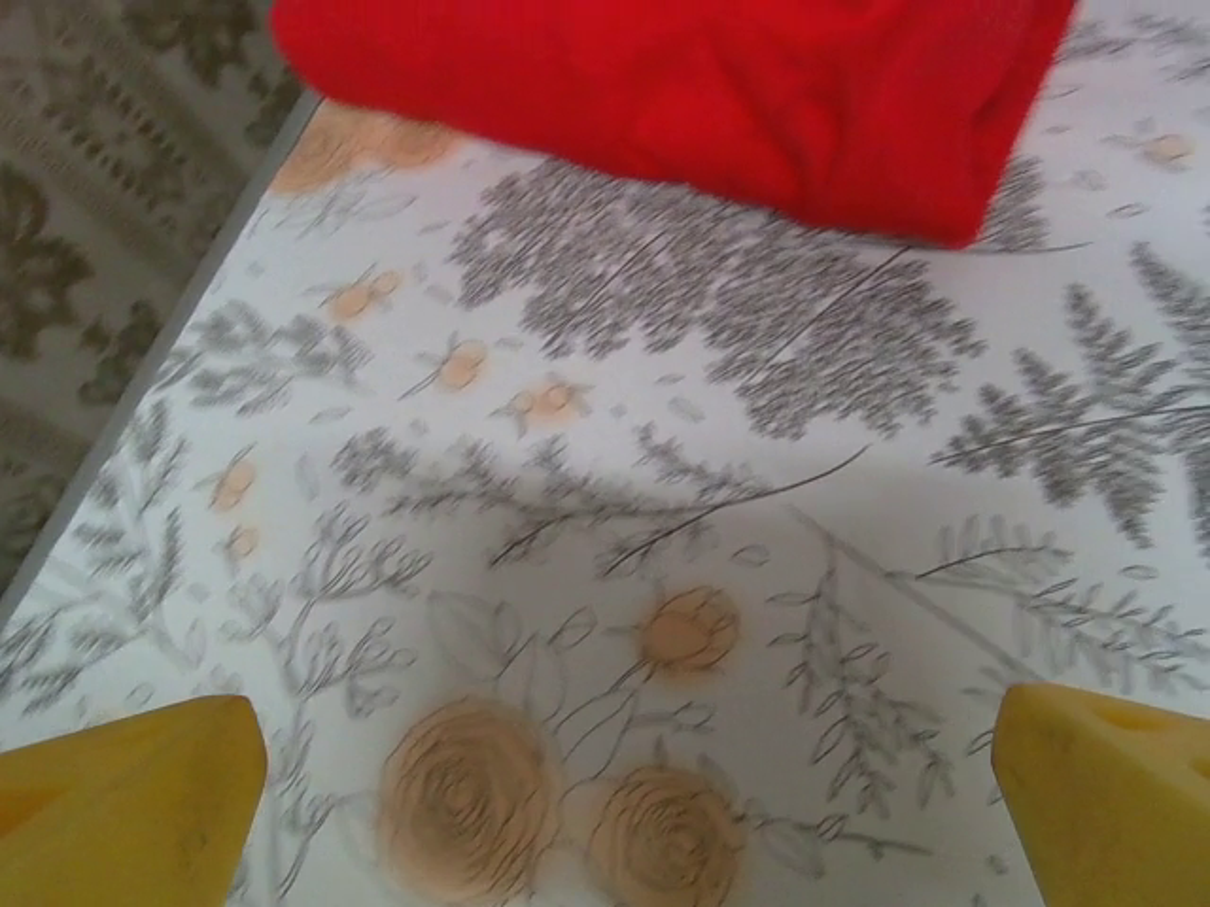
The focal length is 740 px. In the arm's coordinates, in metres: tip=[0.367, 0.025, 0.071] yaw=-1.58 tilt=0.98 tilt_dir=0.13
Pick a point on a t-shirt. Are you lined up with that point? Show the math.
T-shirt: pixel (681, 95)
Going straight down, the gripper lands at: (685, 771)
Offset right in the image ≈ 0.013 m
Offset up in the image ≈ 0.148 m
Image right, in the arm's axes = (cos(yaw), sin(yaw)) = (cos(-1.58), sin(-1.58)) = (-0.009, -1.000)
Image up, in the arm's axes = (-sin(yaw), cos(yaw)) = (1.000, -0.009)
Move = offset right × image right + offset up × image up = 0.013 × (-0.009, -1.000) + 0.148 × (1.000, -0.009) = (0.148, -0.014) m
Target = tip + move = (0.367, 0.025) + (0.148, -0.014) = (0.515, 0.011) m
Length of the move = √(0.148² + (-0.014)²) = 0.149 m
Lined up (within 0.02 m)? 0.149 ≥ 0.02, so no
